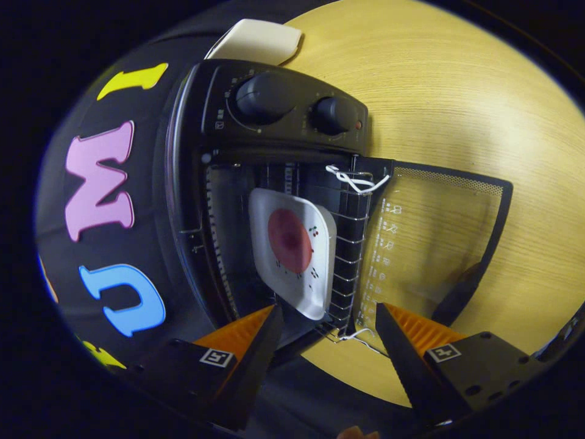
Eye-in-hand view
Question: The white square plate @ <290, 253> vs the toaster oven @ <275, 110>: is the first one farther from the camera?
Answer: Yes.

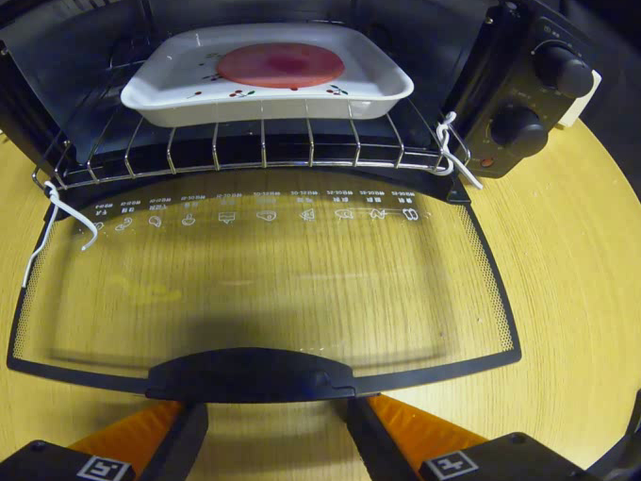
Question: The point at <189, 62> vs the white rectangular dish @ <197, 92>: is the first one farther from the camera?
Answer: Yes.

